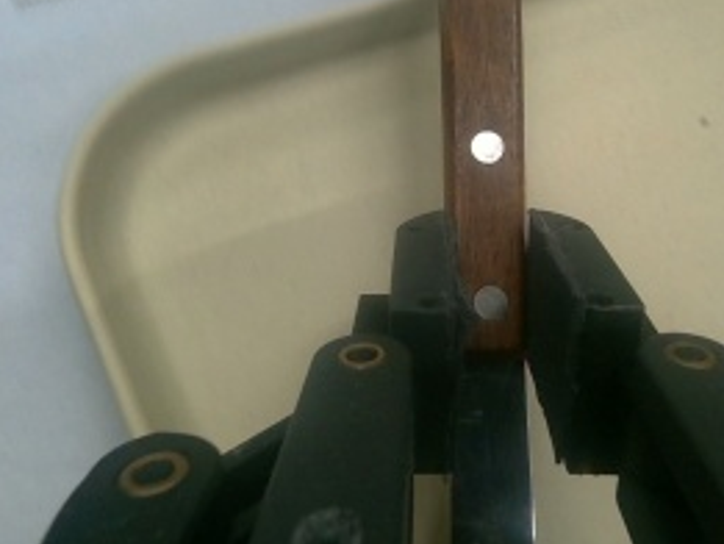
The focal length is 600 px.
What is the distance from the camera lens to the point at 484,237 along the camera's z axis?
0.305ft

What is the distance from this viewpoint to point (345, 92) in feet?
0.443

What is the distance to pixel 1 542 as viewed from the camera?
10.9 cm

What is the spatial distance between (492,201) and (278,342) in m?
0.053

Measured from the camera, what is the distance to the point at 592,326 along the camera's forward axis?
0.071 m

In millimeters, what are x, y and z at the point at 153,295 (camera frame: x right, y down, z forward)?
(-39, 4, 120)

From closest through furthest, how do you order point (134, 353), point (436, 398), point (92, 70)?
point (436, 398), point (134, 353), point (92, 70)

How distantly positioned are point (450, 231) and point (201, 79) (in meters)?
0.063

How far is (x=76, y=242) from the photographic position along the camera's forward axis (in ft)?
0.357

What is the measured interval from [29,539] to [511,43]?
0.116 meters

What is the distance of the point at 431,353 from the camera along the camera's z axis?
0.075 meters

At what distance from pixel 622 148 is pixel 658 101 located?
19 millimetres

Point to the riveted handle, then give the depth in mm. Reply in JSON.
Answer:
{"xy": [481, 90], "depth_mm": 94}

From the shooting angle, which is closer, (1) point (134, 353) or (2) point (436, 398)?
(2) point (436, 398)

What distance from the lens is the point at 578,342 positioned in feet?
0.238

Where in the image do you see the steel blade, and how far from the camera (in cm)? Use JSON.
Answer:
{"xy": [492, 492], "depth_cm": 9.0}

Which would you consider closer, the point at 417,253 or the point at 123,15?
the point at 417,253

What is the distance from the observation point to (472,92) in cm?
9.4

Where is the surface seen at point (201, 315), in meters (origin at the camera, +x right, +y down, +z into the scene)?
(-0.031, 0.008, 0.121)
